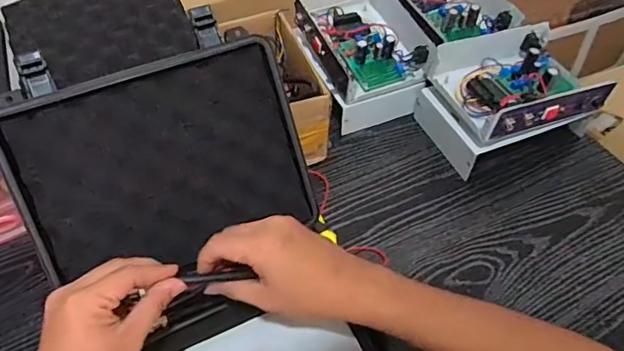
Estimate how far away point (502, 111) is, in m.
0.664
